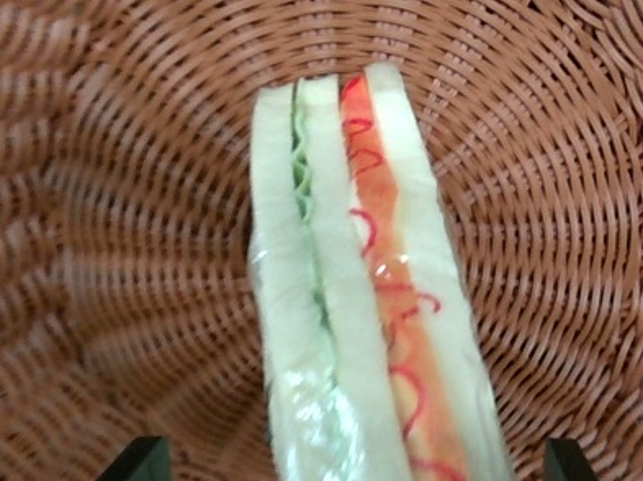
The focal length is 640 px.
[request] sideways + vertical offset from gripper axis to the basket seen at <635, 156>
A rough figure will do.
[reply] right: 95mm, then up: 73mm
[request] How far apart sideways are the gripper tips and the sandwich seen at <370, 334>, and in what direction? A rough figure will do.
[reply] right: 3mm
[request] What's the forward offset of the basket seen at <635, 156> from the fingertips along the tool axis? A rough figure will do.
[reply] 79mm
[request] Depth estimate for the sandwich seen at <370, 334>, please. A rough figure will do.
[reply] 151mm
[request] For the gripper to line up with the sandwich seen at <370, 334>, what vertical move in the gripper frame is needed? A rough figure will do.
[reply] up: 33mm
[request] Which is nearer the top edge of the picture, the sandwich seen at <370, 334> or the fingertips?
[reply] the sandwich seen at <370, 334>
